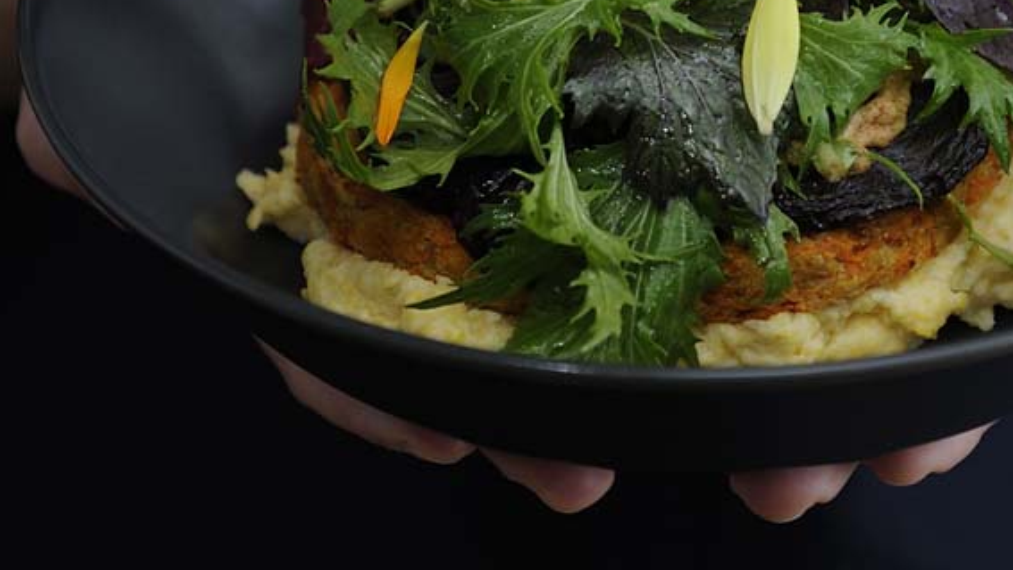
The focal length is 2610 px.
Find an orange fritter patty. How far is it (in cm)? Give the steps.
Location: (729, 301)
Edge pixels: (311, 204), (928, 258)
Size in the image = √((928 - 311)² + (258 - 204)²) = 619 px
Physical size ≈ 10.2 cm
Depth = focal length · physical size / size in the image = 2610 · 10.2 / 619 = 43.0 cm
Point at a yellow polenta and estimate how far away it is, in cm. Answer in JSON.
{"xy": [715, 347], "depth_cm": 42.0}
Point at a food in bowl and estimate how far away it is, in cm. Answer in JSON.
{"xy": [681, 77], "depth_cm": 41.7}
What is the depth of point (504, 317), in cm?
41.8
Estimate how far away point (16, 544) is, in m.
0.560
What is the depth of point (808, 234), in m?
0.421
